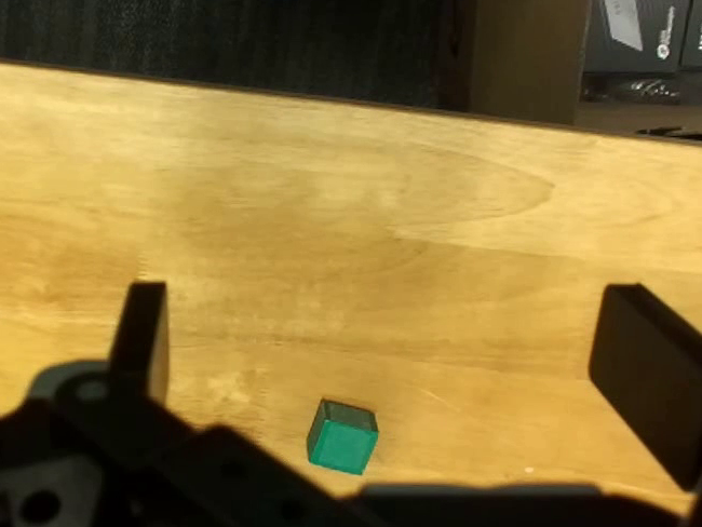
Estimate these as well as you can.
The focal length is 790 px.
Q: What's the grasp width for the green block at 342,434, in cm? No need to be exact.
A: Best guess: 4 centimeters.
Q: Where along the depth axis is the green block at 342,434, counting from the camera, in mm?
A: About 477 millimeters.
